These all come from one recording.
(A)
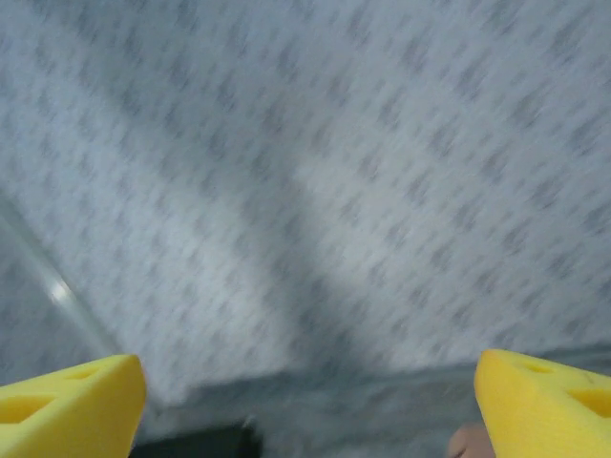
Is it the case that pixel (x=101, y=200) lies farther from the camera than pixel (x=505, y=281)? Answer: yep
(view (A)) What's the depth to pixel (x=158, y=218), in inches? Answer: 29 inches
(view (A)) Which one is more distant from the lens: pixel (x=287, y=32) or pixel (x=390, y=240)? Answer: pixel (x=390, y=240)
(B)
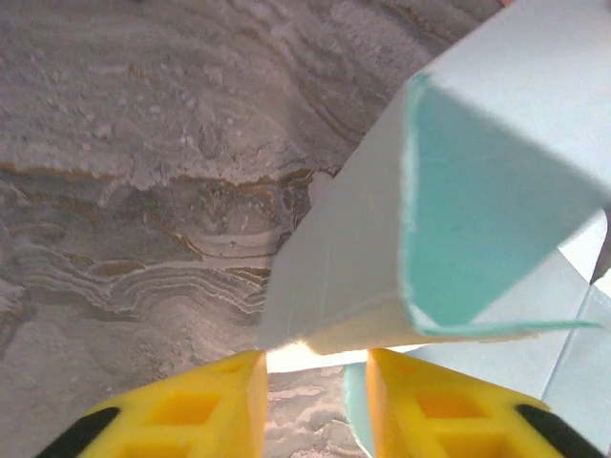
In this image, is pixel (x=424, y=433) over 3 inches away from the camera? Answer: nope
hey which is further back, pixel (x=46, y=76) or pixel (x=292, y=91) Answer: pixel (x=292, y=91)
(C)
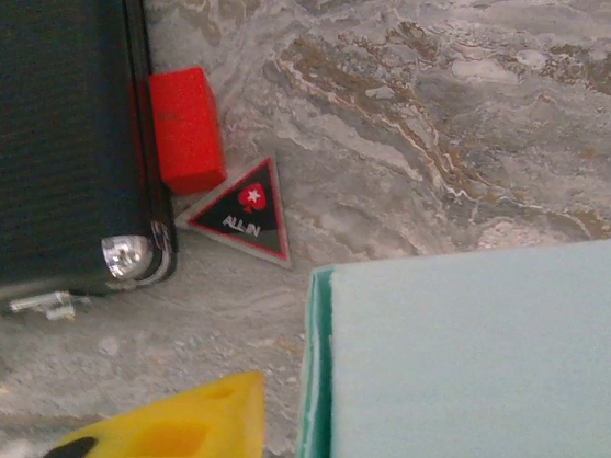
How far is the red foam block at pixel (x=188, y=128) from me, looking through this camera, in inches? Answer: 9 inches
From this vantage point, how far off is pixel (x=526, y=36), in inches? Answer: 10 inches
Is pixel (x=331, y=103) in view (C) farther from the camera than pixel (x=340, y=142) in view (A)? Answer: nope
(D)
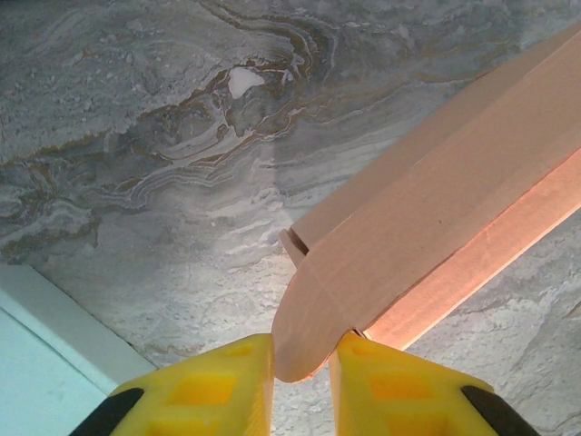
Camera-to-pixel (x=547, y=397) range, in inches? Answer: 8 inches
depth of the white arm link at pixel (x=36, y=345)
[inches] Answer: 7 inches
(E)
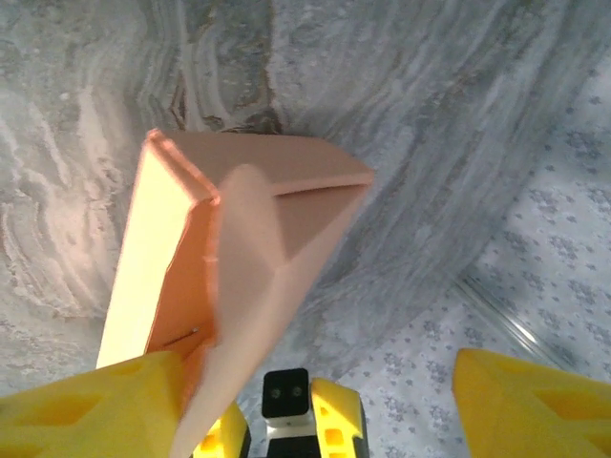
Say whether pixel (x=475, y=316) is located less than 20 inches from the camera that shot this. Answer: nope
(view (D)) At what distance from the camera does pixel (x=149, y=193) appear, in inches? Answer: 9 inches
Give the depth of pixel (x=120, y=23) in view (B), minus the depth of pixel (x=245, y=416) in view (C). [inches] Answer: 4 inches
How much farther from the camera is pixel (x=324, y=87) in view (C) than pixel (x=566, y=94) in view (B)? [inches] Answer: 7 inches
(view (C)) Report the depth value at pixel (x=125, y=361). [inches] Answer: 9 inches
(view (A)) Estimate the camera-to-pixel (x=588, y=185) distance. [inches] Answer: 21 inches
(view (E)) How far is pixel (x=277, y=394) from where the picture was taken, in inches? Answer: 12 inches
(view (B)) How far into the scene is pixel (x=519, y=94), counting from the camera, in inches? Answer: 3 inches
